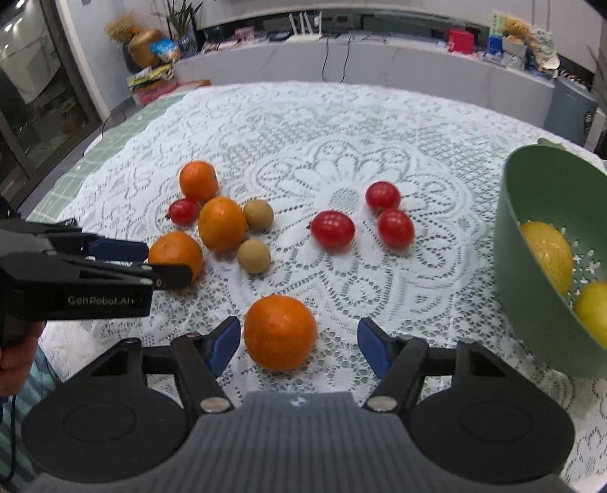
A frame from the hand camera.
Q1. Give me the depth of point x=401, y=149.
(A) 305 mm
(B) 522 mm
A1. (A)

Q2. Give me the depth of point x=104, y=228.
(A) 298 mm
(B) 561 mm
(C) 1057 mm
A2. (A)

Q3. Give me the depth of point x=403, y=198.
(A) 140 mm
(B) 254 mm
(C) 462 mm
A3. (B)

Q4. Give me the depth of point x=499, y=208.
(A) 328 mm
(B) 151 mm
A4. (B)

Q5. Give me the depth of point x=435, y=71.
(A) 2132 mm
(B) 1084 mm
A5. (B)

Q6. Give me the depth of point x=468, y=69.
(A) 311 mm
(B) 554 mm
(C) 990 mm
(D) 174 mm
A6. (C)

